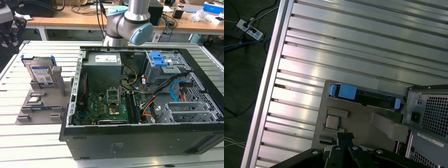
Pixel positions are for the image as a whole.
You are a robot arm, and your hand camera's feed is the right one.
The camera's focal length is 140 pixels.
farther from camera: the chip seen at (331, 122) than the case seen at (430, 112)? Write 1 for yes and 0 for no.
1
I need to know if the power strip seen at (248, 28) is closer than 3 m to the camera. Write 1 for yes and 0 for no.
1
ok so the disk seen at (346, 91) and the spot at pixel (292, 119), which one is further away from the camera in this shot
Checking the disk seen at (346, 91) against the spot at pixel (292, 119), the farther from the camera turns out to be the spot at pixel (292, 119).
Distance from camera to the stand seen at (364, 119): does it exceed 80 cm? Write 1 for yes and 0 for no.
0
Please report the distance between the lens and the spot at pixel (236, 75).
The distance from the camera to the spot at pixel (236, 75) is 118.7 cm.
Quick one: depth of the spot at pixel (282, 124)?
Relative to the camera, the spot at pixel (282, 124) sits at a depth of 37.3 cm.
